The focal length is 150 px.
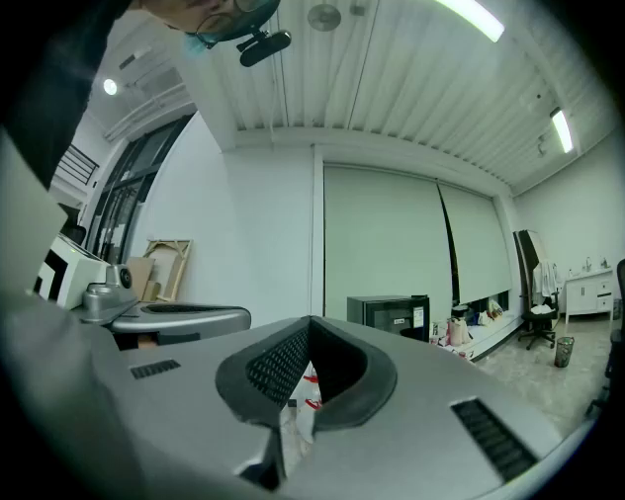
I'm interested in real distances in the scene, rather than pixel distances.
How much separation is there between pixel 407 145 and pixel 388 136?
32.0 centimetres

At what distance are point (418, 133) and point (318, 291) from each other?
2432 mm

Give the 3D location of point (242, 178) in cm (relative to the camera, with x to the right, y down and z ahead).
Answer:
(-81.6, -83.5, 154.7)

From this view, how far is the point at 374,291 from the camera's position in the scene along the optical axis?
1476 mm

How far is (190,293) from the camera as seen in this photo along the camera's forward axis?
4.082 ft

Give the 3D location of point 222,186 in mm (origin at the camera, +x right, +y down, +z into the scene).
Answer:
(-1068, -747, 1519)

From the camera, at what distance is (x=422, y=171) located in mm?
1810

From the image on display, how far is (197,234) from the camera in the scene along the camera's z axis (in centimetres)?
138.5

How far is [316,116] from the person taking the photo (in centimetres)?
144.8

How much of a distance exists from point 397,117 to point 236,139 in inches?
82.26

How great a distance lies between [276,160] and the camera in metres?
1.614

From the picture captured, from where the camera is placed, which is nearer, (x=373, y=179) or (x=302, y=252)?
(x=302, y=252)

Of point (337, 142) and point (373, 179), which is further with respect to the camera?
point (373, 179)

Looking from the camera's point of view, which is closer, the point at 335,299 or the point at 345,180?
the point at 335,299

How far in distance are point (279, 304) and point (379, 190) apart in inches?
70.71

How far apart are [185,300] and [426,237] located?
289.9 centimetres

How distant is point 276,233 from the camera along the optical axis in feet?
4.658

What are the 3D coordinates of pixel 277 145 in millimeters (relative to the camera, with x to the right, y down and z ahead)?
(-453, -1337, 1649)

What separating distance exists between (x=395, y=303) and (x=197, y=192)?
2248mm

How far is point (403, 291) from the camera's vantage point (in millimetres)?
1491

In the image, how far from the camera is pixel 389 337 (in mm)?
75
